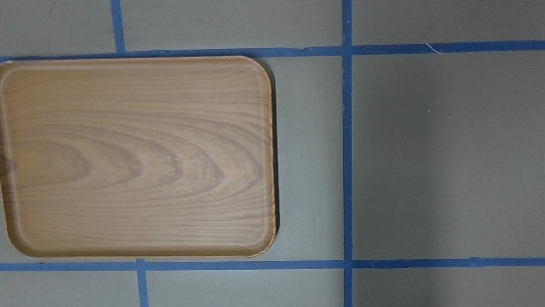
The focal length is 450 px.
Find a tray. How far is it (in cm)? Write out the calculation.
Pixel: (130, 156)
Opposite edges: (130, 58), (134, 255)
Span in pixels = √((134 − 130)² + (255 − 58)²) = 197 px
True span ≈ 22.3 cm
Distance from the camera = focal length × true span ÷ span in pixels = 450 × 22.3 ÷ 197 = 50.9 cm
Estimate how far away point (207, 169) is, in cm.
50.7
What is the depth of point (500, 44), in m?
0.47
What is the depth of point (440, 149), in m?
0.50
